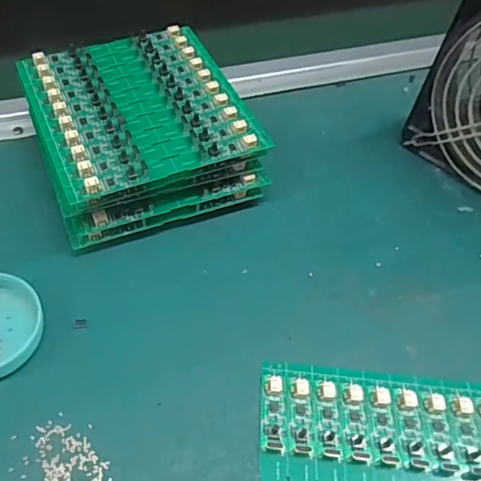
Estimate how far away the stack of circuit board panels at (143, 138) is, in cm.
36.5
